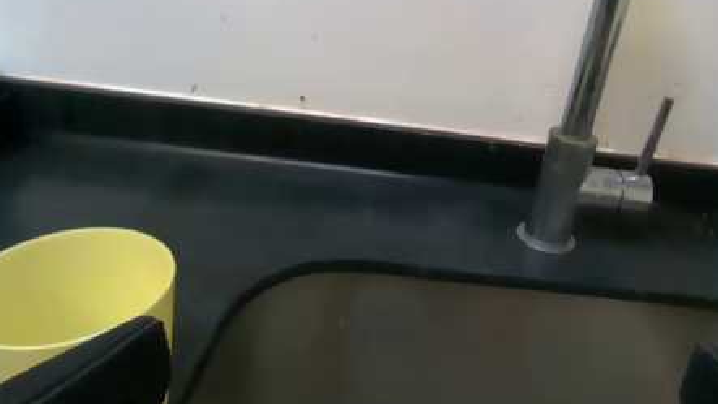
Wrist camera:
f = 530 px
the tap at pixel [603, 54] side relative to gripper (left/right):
right
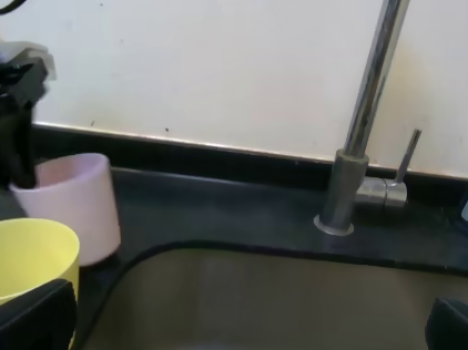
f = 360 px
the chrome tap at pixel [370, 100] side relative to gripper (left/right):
right
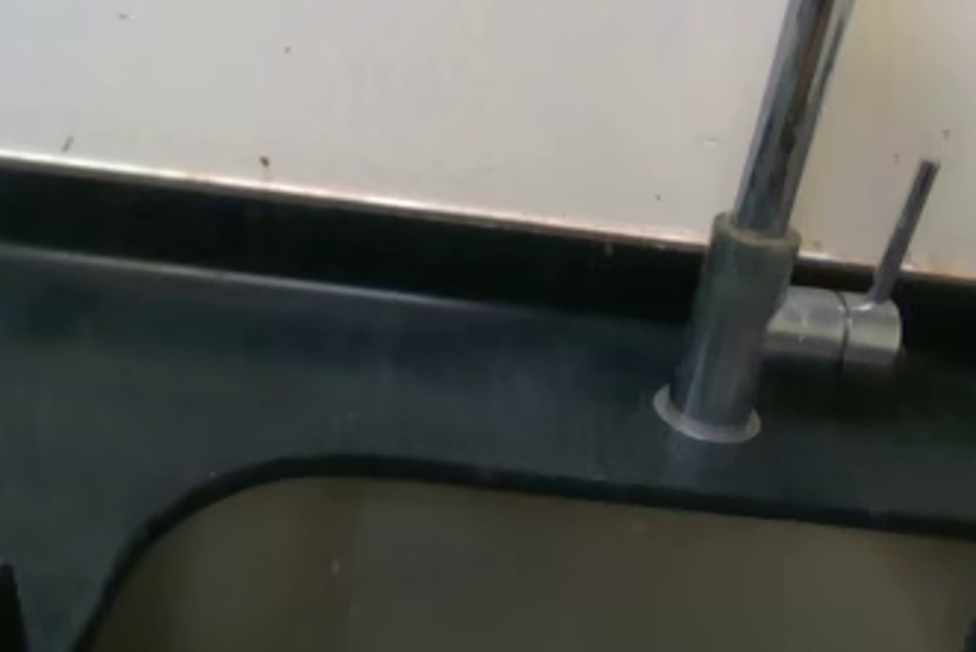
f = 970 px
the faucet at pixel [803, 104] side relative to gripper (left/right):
right
